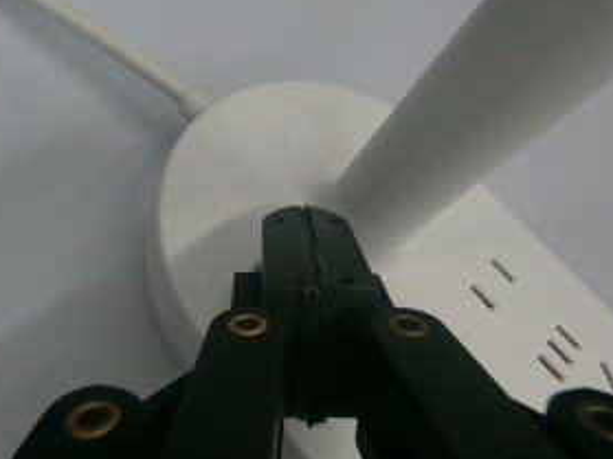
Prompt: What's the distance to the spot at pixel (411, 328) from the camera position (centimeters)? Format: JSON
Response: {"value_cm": 7}

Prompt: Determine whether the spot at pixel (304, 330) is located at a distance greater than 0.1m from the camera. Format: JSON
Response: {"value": false}

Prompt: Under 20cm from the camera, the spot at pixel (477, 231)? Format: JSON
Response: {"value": true}

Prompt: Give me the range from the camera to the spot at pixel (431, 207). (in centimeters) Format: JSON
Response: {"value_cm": 10}

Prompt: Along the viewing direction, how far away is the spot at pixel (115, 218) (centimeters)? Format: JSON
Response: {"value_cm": 13}

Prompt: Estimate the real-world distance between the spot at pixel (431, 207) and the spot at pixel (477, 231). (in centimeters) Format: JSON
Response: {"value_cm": 5}

